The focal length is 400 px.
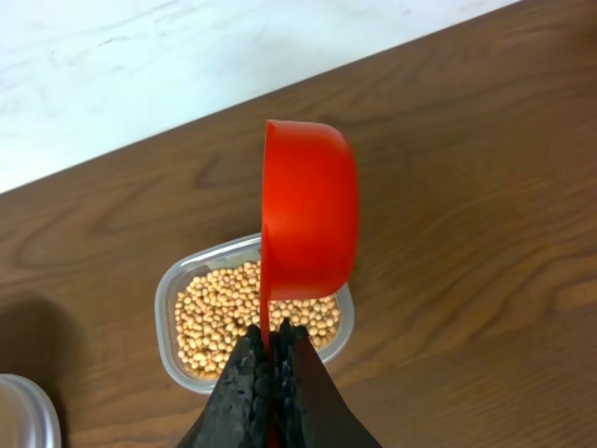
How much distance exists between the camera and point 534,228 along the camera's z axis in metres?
0.404

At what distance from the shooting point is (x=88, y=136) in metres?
0.472

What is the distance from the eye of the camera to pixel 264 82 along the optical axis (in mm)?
498

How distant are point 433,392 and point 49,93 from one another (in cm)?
47.6

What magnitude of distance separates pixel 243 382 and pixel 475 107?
473 mm

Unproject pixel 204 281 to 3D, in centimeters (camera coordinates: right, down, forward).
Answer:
(-8.6, 5.3, 36.4)

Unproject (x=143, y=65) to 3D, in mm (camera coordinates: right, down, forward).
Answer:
(-167, -171, 418)

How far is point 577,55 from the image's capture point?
0.482 metres

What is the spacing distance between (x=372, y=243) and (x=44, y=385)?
1.197ft

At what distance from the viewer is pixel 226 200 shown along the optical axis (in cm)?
45.6

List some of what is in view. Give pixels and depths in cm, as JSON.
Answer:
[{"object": "red plastic measuring scoop", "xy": [306, 213], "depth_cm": 9.3}]

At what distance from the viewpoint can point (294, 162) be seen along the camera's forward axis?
0.096 m

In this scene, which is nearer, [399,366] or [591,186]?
[399,366]

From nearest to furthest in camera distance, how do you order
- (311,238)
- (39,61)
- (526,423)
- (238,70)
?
(311,238), (526,423), (39,61), (238,70)

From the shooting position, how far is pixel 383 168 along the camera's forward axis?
44.9 centimetres

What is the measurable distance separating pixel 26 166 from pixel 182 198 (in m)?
0.211

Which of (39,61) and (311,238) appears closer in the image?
(311,238)

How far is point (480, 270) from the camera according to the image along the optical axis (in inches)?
15.43
